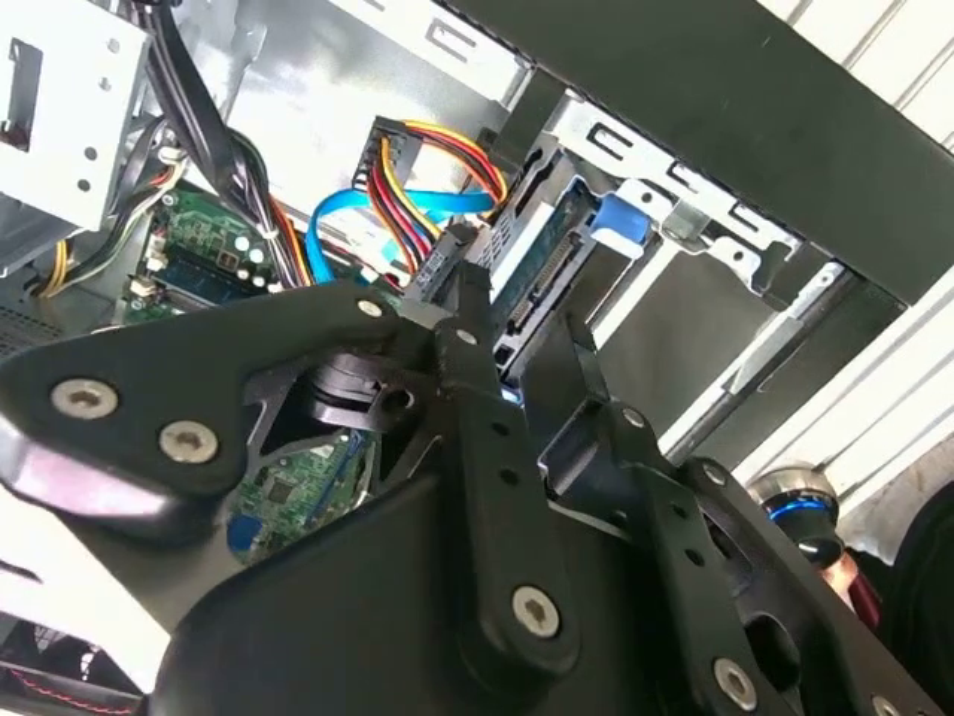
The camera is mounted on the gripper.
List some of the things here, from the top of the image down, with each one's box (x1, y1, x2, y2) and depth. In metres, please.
1. open metal computer case: [0, 0, 954, 691]; 0.174 m
2. silver metal bracket: [0, 0, 148, 230]; 0.149 m
3. silver metal bracket: [549, 94, 802, 294]; 0.179 m
4. multicolored wire bundle: [368, 121, 508, 273]; 0.162 m
5. multicolored wire bundle: [33, 151, 185, 298]; 0.310 m
6. blue flat cable: [306, 189, 493, 283]; 0.220 m
7. green circuit board: [152, 189, 271, 273]; 0.320 m
8. multicolored wire bundle: [268, 195, 315, 286]; 0.270 m
9. green circuit board: [121, 297, 180, 325]; 0.349 m
10. green circuit board: [230, 431, 374, 564]; 0.432 m

